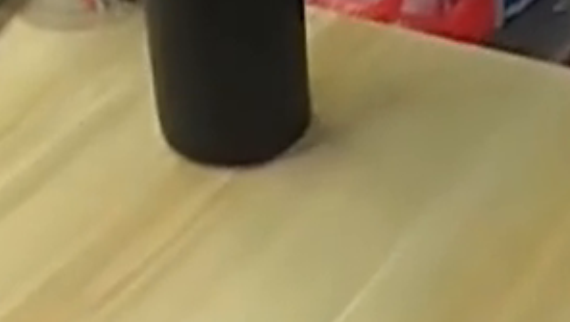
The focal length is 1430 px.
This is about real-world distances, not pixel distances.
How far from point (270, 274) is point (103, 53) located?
234mm

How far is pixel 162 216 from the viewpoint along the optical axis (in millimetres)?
726

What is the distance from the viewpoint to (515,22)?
3.829 feet

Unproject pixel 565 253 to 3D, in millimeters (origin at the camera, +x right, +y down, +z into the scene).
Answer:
(128, 43, 676)

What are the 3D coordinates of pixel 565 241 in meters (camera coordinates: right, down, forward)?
(0.130, 0.038, 0.681)

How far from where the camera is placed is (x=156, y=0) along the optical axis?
0.723 meters

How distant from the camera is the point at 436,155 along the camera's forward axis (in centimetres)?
75.1

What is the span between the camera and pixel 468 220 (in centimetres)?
70.1

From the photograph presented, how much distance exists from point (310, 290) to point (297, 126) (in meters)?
0.130

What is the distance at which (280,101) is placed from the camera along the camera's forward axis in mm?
752

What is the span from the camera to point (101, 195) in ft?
2.439

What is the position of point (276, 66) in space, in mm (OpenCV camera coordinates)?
(-5, -49, 742)

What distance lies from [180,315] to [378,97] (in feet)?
0.663

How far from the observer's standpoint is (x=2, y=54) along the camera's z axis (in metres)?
0.869

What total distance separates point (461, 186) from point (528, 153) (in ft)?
0.150

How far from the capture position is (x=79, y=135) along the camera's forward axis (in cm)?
78.9

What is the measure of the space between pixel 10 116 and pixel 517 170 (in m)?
0.285

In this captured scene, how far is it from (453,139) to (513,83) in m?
0.067
